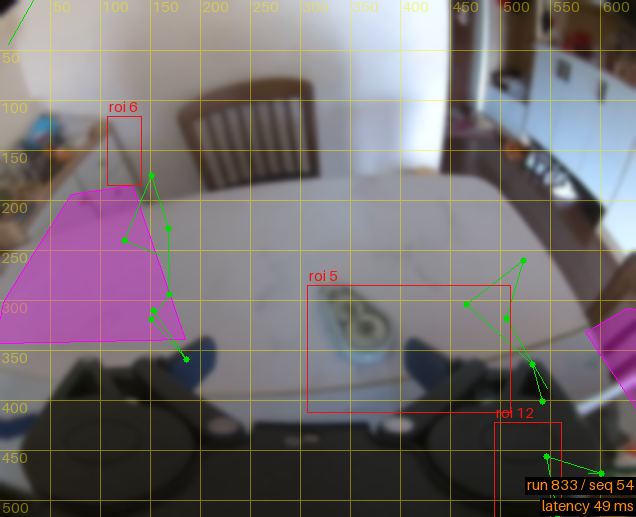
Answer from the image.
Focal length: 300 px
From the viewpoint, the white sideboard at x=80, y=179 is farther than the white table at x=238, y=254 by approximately 36.8cm.
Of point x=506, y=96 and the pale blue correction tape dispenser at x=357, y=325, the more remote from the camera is point x=506, y=96.
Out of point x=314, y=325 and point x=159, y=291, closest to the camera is point x=314, y=325.
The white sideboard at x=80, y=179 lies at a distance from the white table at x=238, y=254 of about 80.7cm.
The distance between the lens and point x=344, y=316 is 24.8cm.
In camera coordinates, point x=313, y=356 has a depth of 24.4cm.
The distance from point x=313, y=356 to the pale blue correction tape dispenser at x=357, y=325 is 4.6cm.
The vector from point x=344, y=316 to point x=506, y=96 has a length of 266.9cm.
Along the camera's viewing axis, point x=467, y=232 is 31.5cm out.
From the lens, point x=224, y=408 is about 22.1cm away.
